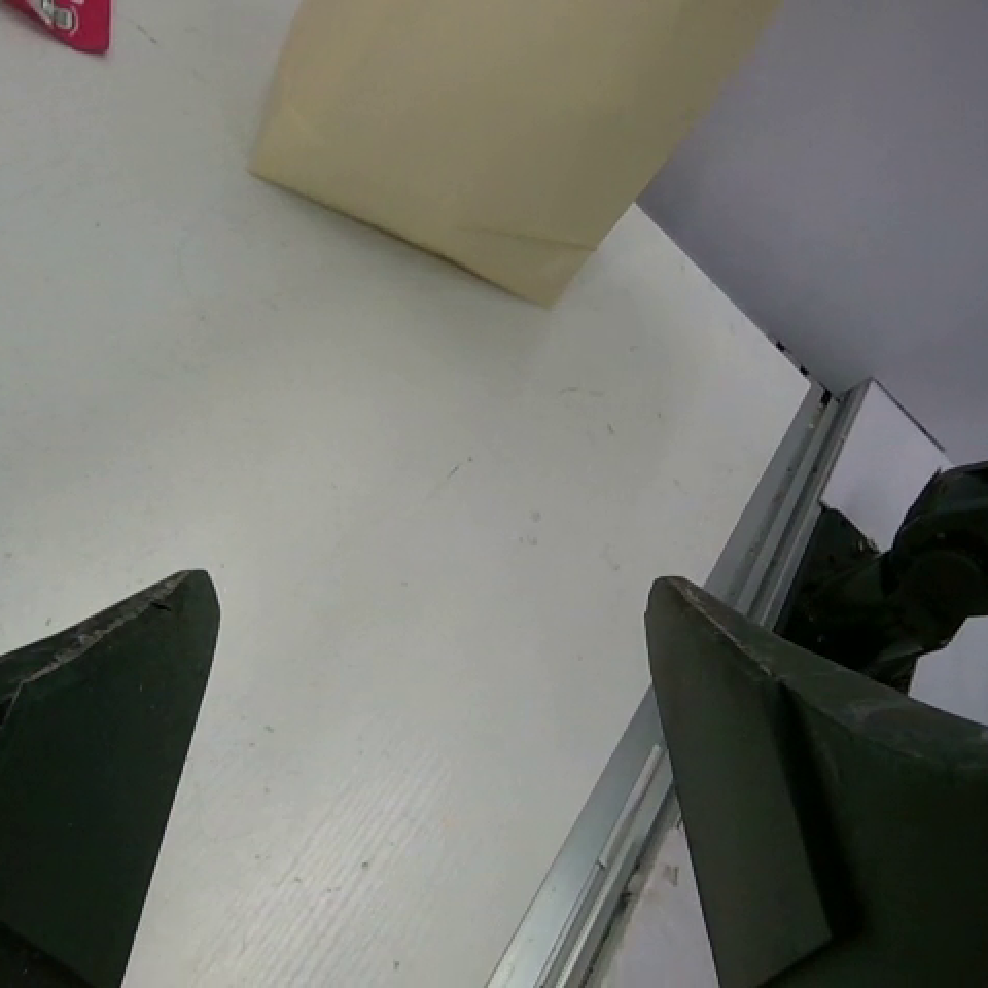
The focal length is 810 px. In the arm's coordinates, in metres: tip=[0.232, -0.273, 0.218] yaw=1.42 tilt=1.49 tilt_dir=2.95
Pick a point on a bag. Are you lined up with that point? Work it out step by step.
Bag: at (492, 132)
Spot straight below the gripper: (180, 814)
Offset right in the image ≈ 0.067 m
Offset up in the image ≈ 0.316 m
Image right, in the arm's axes = (cos(yaw), sin(yaw)) = (cos(1.42), sin(1.42)) = (0.150, 0.989)
Image up, in the arm's axes = (-sin(yaw), cos(yaw)) = (-0.989, 0.150)
Move = offset right × image right + offset up × image up = 0.067 × (0.150, 0.989) + 0.316 × (-0.989, 0.150) = (-0.302, 0.114) m
Target = tip + move = (0.232, -0.273) + (-0.302, 0.114) = (-0.070, -0.159) m
Length of the move = √((-0.302)² + 0.114²) = 0.323 m
Lined up (within 0.02 m)? 0.323 ≥ 0.02, so no
